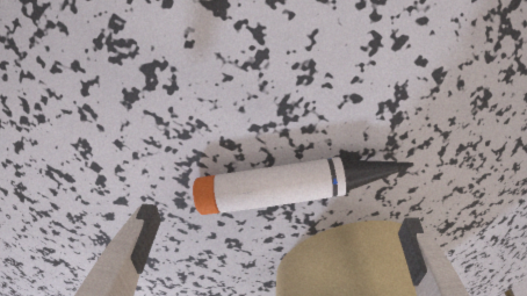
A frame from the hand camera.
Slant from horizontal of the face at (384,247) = 84 degrees
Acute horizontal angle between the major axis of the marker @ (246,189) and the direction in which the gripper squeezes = 11 degrees
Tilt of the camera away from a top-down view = 37 degrees
